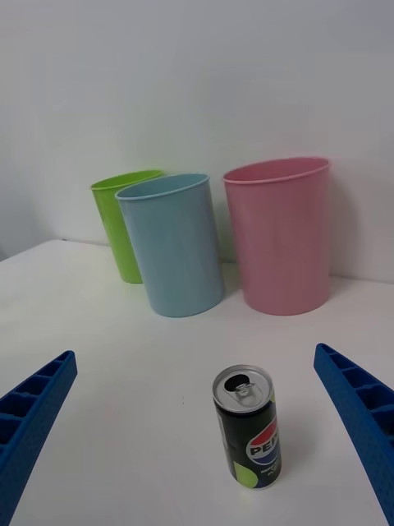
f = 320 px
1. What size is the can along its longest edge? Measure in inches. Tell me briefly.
Approximately 4.4in.
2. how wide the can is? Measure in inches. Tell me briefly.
Probably around 1.9in.
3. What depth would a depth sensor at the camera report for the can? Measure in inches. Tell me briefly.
The depth is 10.2in.
